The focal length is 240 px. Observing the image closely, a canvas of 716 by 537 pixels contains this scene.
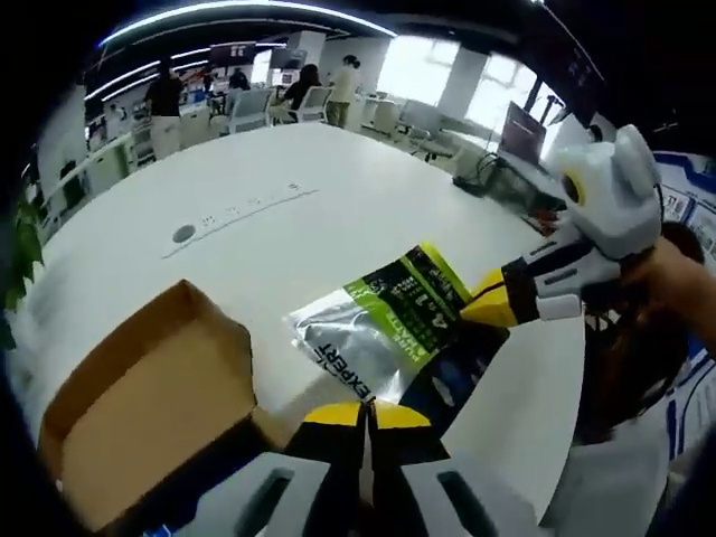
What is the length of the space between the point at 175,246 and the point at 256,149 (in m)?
0.428

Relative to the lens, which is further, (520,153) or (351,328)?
(520,153)

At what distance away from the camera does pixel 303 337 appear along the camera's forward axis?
13.9cm

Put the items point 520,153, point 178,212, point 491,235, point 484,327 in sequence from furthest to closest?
point 520,153, point 491,235, point 178,212, point 484,327

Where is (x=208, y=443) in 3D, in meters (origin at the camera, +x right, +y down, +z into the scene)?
(-0.072, 0.068, 0.071)

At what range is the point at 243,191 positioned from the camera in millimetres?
357

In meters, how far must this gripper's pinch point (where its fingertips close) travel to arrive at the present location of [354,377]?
0.011

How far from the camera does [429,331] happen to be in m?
0.168

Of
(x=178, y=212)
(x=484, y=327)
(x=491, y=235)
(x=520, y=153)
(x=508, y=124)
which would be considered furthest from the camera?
(x=520, y=153)

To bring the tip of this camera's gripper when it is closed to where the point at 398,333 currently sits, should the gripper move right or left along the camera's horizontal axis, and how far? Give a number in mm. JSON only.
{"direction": "right", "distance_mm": 23}

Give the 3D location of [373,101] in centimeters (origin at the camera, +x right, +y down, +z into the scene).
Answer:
(6.3, -340.4, 320.0)

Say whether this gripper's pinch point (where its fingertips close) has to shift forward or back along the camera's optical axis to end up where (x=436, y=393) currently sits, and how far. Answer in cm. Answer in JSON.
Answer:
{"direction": "forward", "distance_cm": 2.1}

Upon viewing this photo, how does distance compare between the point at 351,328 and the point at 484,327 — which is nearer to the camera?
the point at 351,328

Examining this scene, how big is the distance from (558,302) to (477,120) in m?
4.411

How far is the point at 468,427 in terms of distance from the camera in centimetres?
18.2

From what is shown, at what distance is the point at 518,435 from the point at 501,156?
2.856ft

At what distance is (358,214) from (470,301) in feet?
0.818

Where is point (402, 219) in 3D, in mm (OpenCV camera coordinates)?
(55, -121, 382)

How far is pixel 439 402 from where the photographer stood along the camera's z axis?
0.143 m

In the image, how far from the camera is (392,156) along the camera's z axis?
24.87 inches

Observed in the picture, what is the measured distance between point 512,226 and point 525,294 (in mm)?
479

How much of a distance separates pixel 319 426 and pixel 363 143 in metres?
0.806

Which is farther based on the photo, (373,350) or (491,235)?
(491,235)

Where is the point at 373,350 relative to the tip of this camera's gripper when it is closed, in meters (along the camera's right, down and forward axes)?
(0.005, -0.013, 0.021)

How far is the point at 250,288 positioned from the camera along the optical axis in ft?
0.773

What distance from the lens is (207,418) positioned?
136 mm

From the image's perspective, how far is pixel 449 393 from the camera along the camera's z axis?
0.149 metres
